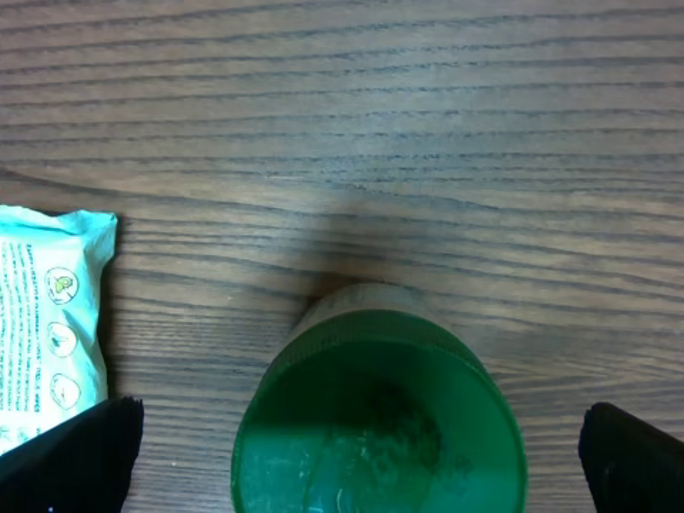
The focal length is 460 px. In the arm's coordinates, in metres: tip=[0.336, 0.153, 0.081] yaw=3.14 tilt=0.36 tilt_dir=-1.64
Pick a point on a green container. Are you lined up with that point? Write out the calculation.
Green container: pixel (381, 428)
Spot straight below the gripper: (361, 424)
Offset right in the picture ≈ 0.004 m
Offset up in the picture ≈ 0.002 m
Picture right, in the arm's axes = (cos(yaw), sin(yaw)) = (cos(3.14), sin(3.14)) = (-1.000, 0.002)
Picture up, in the arm's axes = (-sin(yaw), cos(yaw)) = (-0.002, -1.000)
Move = offset right × picture right + offset up × picture up = 0.004 × (-1.000, 0.002) + 0.002 × (-0.002, -1.000) = (-0.004, -0.002) m
New position = tip + move = (0.336, 0.153) + (-0.004, -0.002) = (0.332, 0.151) m
Length of the move = √((-0.004)² + (-0.002)²) = 0.004 m
Lined up (within 0.02 m)? 0.004 < 0.02, so yes
